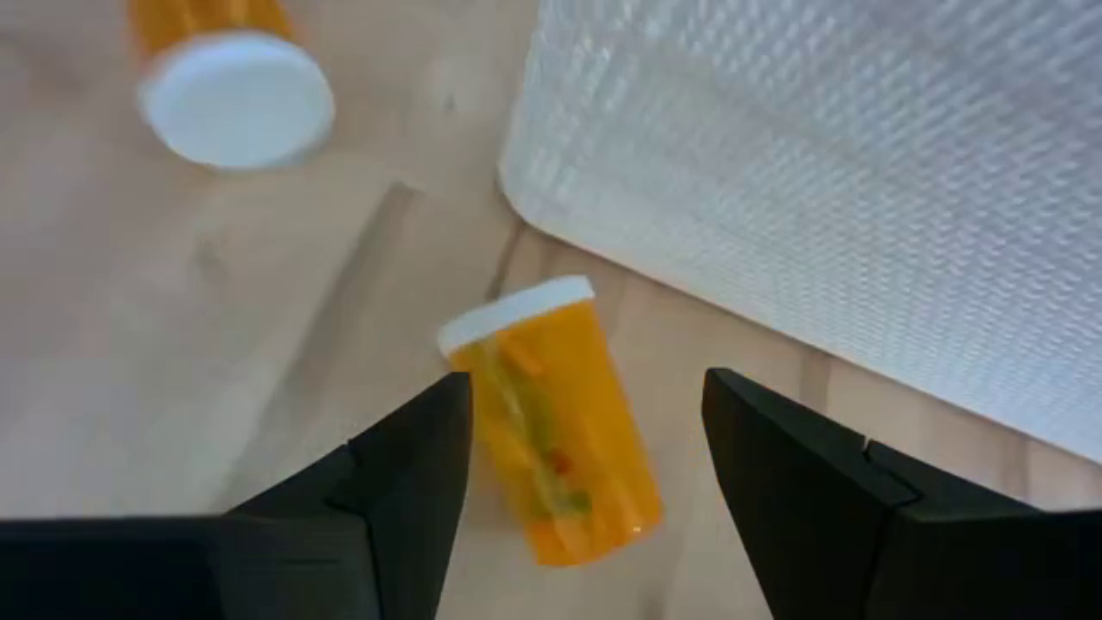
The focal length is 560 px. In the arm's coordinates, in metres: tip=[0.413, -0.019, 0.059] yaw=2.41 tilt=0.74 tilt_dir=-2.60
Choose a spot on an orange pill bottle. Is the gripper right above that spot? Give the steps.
Orange pill bottle: pixel (235, 95)
Where the gripper would land: (557, 426)
Error right in the image ≈ -0.088 m
Error up in the image ≈ 0.085 m
Image right, in the arm's axes = (cos(yaw), sin(yaw)) = (cos(2.41), sin(2.41)) = (-0.744, 0.668)
Image up, in the arm's axes = (-sin(yaw), cos(yaw)) = (-0.668, -0.744)
Move = error right × image right + error up × image up = -0.088 × (-0.744, 0.668) + 0.085 × (-0.668, -0.744) = (0.009, -0.122) m
Target = tip + move = (0.413, -0.019) + (0.009, -0.122) = (0.422, -0.141) m
Distance to move = √(0.009² + (-0.122)²) = 0.122 m
Lined up (within 0.02 m)? 0.122 ≥ 0.02, so no
